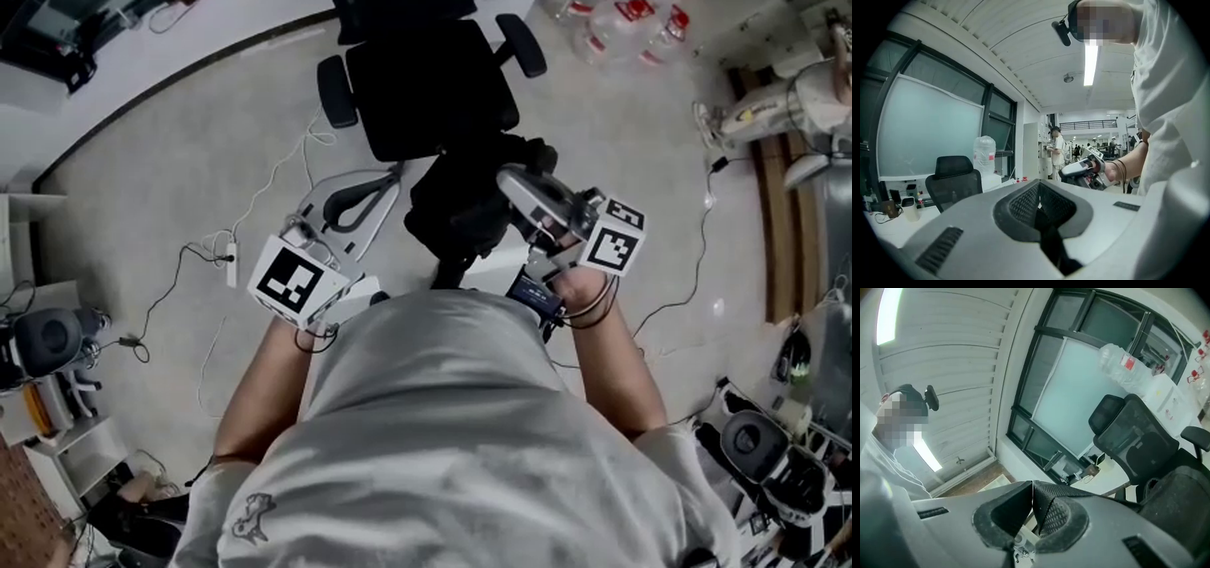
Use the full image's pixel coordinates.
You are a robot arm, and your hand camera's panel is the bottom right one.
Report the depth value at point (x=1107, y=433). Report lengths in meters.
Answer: 0.692 meters
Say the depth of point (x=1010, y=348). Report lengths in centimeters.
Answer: 134.6 centimeters
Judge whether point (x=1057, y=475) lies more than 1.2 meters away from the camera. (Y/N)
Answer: Y
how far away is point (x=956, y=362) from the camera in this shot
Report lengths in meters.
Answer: 1.015 meters
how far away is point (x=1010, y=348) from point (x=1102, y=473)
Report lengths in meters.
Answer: 2.510 meters
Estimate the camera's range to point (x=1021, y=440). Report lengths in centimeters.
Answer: 268.8 centimeters
